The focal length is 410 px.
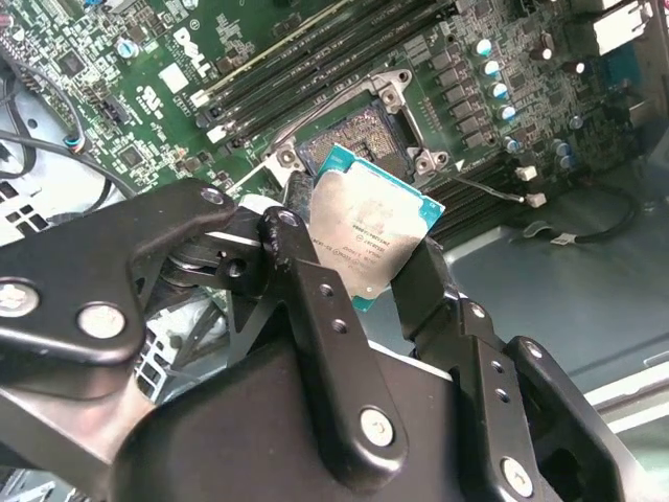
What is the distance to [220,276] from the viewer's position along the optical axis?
110 millimetres

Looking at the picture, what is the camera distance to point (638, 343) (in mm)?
172

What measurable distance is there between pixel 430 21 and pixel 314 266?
19.4cm

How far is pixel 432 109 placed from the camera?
0.250 metres

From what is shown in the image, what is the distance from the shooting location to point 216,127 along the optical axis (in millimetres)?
236

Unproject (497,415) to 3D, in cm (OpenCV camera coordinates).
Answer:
(3.1, 3.2, 7.8)

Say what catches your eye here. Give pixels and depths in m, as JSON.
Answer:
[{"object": "black socket", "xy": [361, 142], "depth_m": 0.254}, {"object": "cpu", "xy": [367, 234], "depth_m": 0.139}]

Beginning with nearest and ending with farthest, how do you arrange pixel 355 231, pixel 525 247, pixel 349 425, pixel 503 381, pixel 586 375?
pixel 349 425 < pixel 503 381 < pixel 355 231 < pixel 586 375 < pixel 525 247

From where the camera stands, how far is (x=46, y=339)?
0.055m

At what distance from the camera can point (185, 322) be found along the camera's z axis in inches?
13.35

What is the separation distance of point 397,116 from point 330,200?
0.449 feet

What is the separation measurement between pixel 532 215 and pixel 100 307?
274 mm

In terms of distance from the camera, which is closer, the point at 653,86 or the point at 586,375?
the point at 586,375

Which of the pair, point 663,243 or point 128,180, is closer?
point 663,243

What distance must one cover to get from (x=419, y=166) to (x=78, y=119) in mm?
204

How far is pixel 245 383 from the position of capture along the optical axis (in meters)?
0.067

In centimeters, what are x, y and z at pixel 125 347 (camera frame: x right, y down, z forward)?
(-3.0, 1.4, 6.0)

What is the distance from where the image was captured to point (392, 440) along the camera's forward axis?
6.2 centimetres
